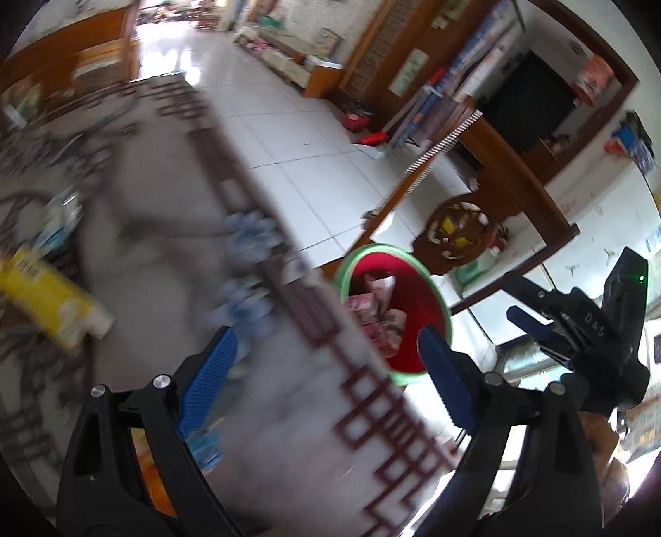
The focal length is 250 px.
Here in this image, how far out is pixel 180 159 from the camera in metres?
0.284

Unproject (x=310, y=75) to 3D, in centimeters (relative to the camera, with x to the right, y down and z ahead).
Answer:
(-16.8, -171.8, 193.4)

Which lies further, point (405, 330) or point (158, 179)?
point (405, 330)

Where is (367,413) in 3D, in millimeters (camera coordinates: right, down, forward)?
(39, 156, 222)

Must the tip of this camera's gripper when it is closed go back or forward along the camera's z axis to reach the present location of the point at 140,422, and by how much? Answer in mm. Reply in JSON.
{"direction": "back", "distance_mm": 77}

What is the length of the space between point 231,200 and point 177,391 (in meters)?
0.256

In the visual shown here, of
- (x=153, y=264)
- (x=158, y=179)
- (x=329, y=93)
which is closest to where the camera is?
(x=153, y=264)

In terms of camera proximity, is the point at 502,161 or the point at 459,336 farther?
the point at 459,336

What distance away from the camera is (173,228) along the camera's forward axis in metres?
0.238

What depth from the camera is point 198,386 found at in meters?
0.074

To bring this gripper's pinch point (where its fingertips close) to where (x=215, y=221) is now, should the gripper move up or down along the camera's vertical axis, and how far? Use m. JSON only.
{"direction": "up", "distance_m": 0.077}

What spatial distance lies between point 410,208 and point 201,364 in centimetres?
191.3

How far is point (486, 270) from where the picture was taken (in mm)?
1473

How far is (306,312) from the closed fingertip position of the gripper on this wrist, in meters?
0.128

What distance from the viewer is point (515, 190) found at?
45.0 cm

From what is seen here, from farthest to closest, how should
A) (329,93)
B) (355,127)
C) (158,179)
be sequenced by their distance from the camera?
(329,93) > (355,127) > (158,179)

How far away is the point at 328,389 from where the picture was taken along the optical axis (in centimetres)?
22.2

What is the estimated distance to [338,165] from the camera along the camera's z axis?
1707 mm

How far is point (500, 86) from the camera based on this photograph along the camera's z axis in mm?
2300

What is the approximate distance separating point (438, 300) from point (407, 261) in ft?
0.334

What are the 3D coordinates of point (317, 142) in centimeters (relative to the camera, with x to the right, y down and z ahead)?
(-8.7, -86.6, 175.6)

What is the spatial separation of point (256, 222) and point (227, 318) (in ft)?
0.387

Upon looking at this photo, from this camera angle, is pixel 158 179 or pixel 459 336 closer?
pixel 158 179

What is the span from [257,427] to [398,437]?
0.148 m

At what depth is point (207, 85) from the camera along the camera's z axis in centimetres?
169.4

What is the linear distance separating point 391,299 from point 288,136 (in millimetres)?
1547

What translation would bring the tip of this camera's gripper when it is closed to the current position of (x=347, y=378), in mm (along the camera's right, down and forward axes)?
(19, 85, 104)
